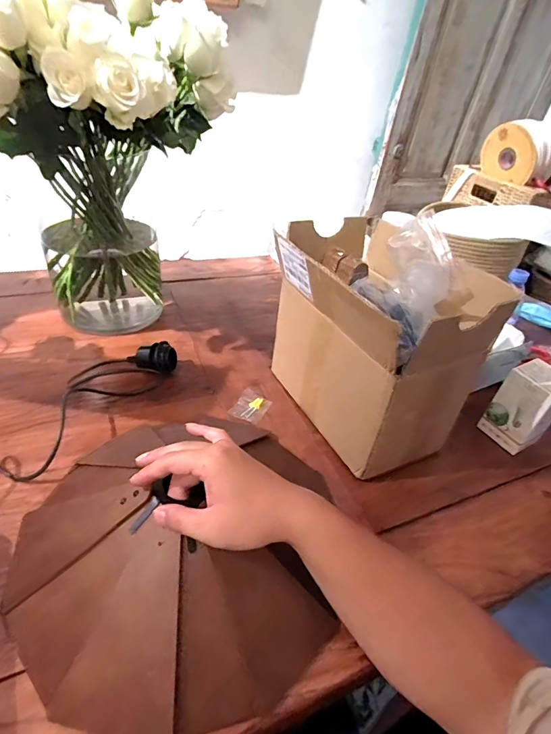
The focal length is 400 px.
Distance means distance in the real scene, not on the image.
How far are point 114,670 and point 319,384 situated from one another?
0.373 m

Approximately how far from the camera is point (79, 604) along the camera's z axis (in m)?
0.345

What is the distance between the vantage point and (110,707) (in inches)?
12.39

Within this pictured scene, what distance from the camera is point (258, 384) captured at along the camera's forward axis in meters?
0.645

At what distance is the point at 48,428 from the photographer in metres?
0.541

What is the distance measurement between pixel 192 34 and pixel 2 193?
88.5 cm

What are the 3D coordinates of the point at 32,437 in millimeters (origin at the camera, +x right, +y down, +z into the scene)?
(-321, 93, 526)

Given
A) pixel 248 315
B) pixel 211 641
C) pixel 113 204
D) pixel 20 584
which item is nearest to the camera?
pixel 211 641

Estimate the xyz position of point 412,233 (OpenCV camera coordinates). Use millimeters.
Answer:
(173, -169, 503)

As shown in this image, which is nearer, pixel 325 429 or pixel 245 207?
pixel 325 429

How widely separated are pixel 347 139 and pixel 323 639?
54.37 inches

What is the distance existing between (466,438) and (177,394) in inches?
17.73

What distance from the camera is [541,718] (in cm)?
28.5

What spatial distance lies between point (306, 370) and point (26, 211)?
1053 millimetres

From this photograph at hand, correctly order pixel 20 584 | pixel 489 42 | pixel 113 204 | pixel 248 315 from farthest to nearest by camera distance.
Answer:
pixel 489 42 > pixel 248 315 > pixel 113 204 > pixel 20 584

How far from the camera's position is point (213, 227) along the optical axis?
1.416 m

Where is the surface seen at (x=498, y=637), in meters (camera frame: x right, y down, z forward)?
(0.193, 0.234, 0.343)

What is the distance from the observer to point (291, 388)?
629 millimetres

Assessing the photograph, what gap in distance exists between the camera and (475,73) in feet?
4.077

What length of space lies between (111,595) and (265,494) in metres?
0.161

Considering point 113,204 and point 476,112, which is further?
point 476,112

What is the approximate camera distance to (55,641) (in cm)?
33.4

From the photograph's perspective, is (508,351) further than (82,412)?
Yes
